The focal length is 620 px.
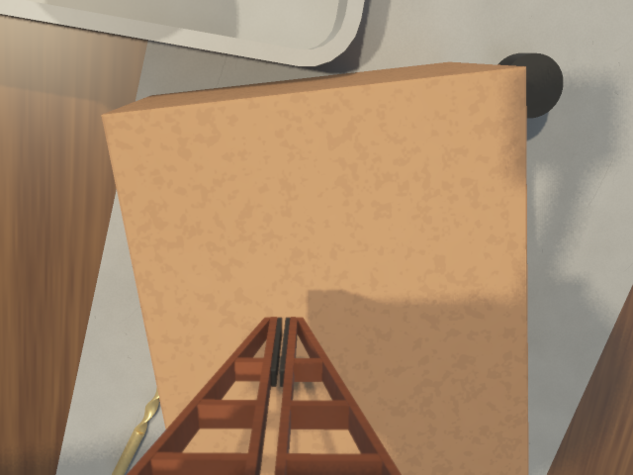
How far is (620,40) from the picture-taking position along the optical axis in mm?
273

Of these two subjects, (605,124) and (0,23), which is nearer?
(0,23)

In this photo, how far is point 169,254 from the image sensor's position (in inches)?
7.76

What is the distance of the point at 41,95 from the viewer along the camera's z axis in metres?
0.262

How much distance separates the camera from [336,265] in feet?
0.665

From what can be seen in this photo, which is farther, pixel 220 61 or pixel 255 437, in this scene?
pixel 220 61

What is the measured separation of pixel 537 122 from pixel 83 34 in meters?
0.199

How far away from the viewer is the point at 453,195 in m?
0.199

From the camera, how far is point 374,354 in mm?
213

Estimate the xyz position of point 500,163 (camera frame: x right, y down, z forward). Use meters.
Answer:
(0.058, -0.023, 0.197)

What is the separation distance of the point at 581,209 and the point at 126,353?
22.6 cm

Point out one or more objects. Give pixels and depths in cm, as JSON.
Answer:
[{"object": "cap", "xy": [538, 81], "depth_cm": 26.0}, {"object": "box", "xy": [342, 251], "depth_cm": 20.1}]

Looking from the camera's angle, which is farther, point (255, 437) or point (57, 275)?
point (57, 275)

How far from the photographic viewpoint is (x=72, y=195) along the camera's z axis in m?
0.274

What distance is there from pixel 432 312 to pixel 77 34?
181 mm

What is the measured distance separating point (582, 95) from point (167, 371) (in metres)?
0.212

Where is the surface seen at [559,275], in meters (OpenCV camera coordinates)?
(0.118, 0.019, 0.303)

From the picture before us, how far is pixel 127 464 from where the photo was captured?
0.309 meters
